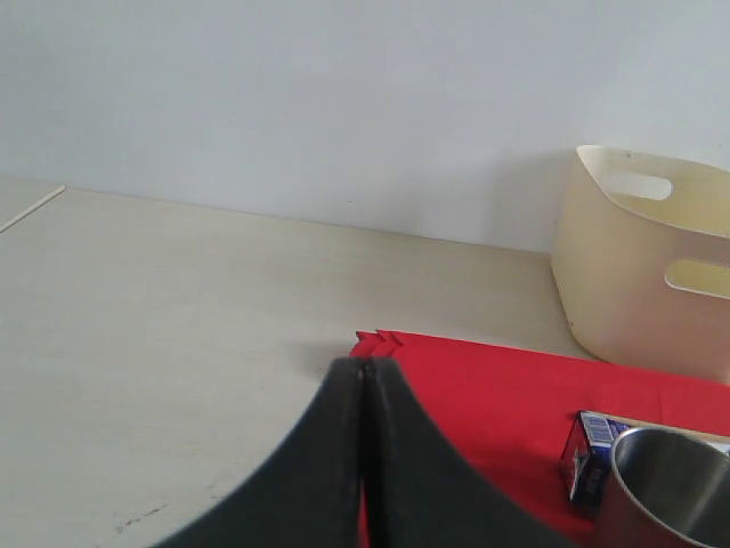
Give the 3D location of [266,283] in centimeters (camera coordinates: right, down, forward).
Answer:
(-9.6, 3.5, 56.0)

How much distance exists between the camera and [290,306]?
0.528 m

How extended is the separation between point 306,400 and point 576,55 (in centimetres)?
45.4

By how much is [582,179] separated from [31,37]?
0.616 metres

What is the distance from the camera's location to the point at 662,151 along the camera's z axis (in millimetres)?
644

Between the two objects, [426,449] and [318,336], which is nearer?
[426,449]

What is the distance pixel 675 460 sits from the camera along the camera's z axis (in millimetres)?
319

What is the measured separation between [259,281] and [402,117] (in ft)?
0.818

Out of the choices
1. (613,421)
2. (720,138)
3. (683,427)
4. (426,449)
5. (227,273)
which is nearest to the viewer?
(426,449)

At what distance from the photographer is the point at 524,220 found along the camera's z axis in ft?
2.258

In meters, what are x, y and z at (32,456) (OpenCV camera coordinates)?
(-0.204, 0.128, 0.349)

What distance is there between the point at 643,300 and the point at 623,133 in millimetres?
246

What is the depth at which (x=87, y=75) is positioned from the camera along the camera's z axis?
64.6 cm

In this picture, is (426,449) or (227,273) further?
(227,273)

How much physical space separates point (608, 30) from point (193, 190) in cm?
50.1

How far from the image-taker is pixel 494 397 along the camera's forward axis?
0.437 meters

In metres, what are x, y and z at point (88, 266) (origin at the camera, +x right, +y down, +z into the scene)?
(-0.264, 0.017, 0.545)

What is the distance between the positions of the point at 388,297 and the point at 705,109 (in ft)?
1.327

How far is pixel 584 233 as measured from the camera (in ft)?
1.778

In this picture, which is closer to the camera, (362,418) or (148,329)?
(362,418)

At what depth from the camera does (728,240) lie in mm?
424

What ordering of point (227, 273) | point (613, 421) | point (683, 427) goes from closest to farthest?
point (613, 421), point (683, 427), point (227, 273)

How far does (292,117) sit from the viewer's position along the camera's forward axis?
653 mm
